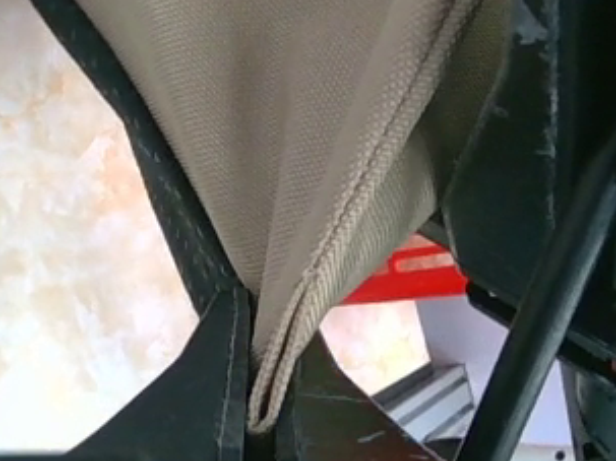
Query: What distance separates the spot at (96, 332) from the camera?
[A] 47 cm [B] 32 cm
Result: A
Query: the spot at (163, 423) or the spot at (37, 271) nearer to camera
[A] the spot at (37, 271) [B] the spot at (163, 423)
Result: B
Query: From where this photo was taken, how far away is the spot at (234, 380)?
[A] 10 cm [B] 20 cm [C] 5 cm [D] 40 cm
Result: A
